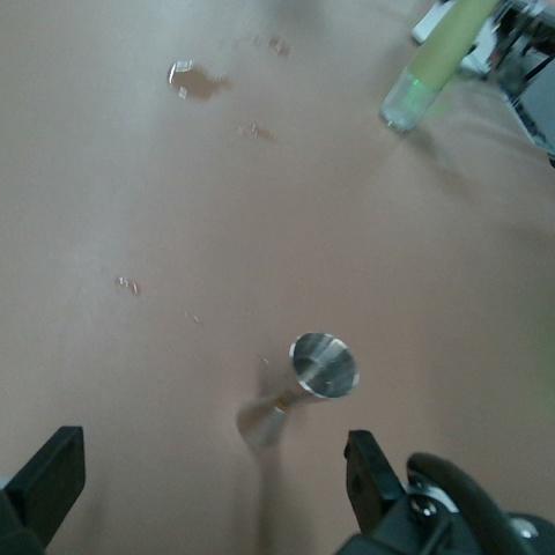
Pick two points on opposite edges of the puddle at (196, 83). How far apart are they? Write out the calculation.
Actual span ≈ 7.7 cm
Opposite edges: (168, 72), (218, 92)
Span in pixels = √((218 − 168)² + (92 − 72)²) = 54 px
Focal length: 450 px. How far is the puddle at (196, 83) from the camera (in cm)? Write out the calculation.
Distance = focal length × actual span ÷ span in pixels = 450 × 7.7 ÷ 54 = 64.2 cm
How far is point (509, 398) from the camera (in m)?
0.50
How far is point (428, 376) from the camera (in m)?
0.48
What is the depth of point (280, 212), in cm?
55.4
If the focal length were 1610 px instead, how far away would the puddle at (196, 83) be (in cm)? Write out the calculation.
Distance = focal length × actual span ÷ span in pixels = 1610 × 7.7 ÷ 54 = 229.6 cm
